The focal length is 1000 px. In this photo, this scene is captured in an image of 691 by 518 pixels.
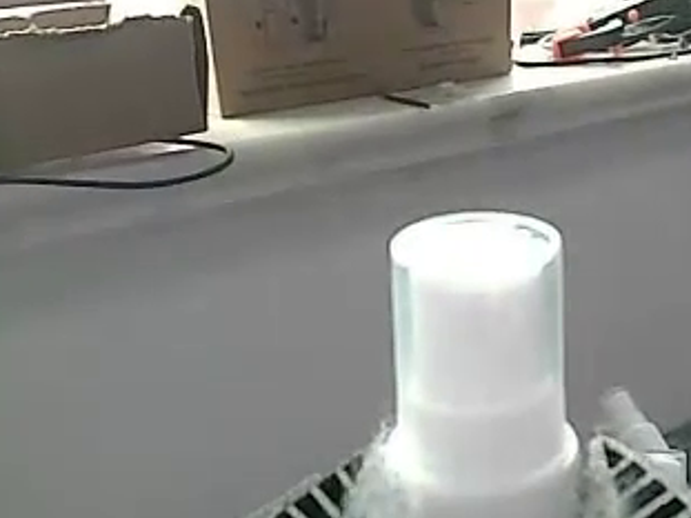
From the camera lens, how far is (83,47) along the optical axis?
1.471ft

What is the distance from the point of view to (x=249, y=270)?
518 mm

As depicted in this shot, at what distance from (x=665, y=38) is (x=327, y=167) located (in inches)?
12.55

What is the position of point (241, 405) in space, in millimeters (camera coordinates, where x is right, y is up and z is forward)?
(-54, -76, 524)

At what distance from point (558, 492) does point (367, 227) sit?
0.443 meters

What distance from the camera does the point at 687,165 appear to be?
66.9 cm

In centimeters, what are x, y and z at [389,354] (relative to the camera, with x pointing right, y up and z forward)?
(2.5, -5.4, 56.7)

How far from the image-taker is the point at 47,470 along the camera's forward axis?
1.573 feet

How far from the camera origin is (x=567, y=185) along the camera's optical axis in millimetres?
616

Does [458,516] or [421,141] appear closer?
[458,516]

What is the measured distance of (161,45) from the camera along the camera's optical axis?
462 mm

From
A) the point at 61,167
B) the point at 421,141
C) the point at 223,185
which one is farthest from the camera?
the point at 421,141

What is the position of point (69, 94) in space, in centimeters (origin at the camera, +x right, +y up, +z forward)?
(-11.7, 7.0, 45.1)

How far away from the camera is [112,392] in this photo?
49.0cm

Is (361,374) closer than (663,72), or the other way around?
(361,374)

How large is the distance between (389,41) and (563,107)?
0.113 metres

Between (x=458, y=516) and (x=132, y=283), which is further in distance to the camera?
(x=132, y=283)

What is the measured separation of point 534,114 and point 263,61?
0.534 ft

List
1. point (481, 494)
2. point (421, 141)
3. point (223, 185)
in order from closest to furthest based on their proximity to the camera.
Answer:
point (481, 494) → point (223, 185) → point (421, 141)

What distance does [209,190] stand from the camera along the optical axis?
1.637ft

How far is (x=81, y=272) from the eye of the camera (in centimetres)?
47.7

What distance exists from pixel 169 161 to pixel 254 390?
12.7 centimetres

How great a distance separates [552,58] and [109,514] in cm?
40.7
